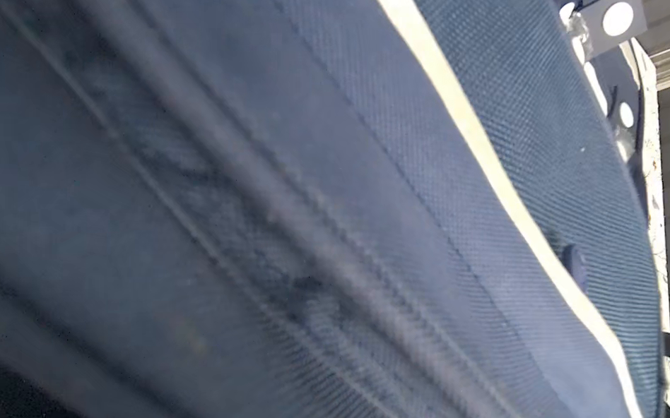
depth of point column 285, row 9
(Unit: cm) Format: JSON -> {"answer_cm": 7.5}
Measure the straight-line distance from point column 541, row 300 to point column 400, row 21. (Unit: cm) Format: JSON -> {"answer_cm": 6.3}
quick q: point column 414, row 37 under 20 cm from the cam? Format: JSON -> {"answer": true}
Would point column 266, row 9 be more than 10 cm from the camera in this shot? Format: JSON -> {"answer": false}
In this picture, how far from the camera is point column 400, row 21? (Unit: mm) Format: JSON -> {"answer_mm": 90}
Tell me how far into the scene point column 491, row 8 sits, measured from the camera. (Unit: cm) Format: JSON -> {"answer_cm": 11.9}
